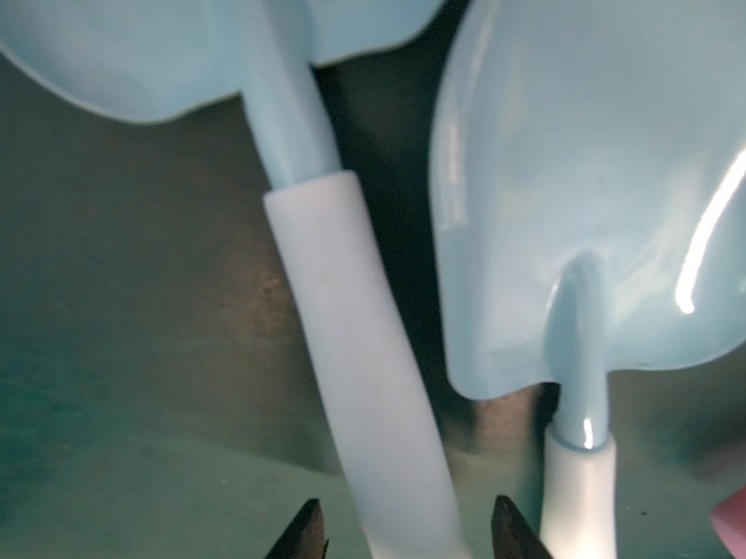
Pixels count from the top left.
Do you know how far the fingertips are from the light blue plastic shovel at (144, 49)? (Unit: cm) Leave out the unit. 10.6
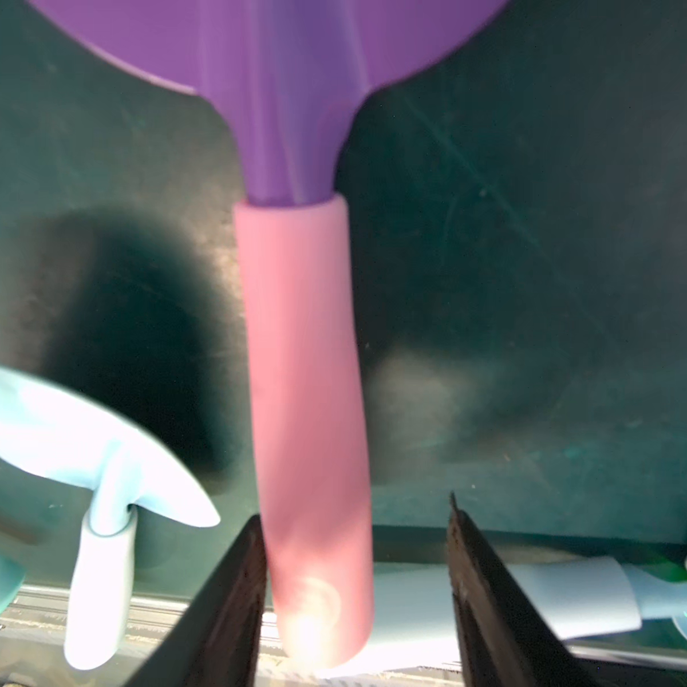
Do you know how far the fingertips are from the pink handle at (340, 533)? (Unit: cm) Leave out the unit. 2.1
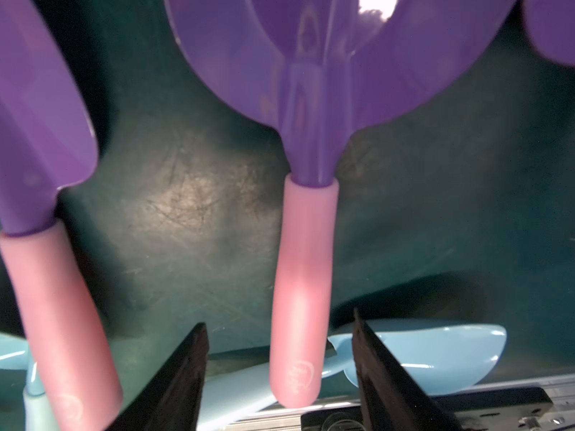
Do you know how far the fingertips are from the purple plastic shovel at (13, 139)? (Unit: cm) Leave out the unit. 10.8
